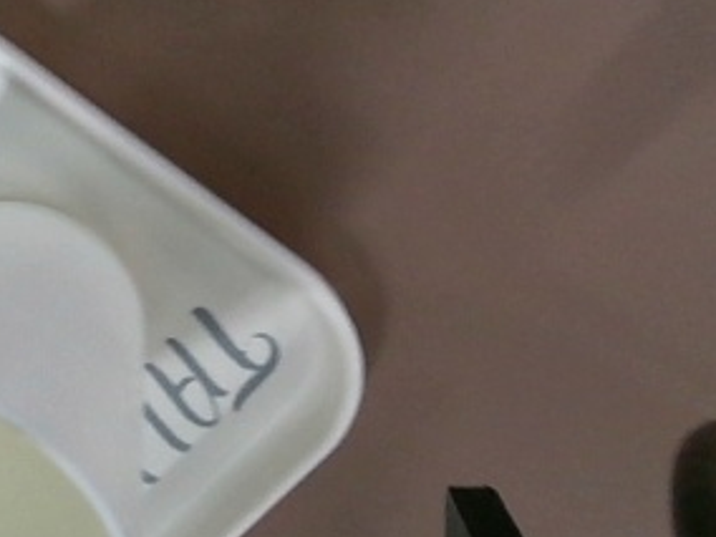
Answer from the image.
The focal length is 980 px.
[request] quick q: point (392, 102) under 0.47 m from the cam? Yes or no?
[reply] yes
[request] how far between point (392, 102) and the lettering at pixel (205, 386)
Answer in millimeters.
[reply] 80 mm
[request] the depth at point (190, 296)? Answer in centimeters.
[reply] 21.9 cm
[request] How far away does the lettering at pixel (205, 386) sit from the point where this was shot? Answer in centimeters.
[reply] 23.0 cm
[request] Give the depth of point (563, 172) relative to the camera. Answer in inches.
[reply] 8.5 in
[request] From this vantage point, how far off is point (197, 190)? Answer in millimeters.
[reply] 204 mm
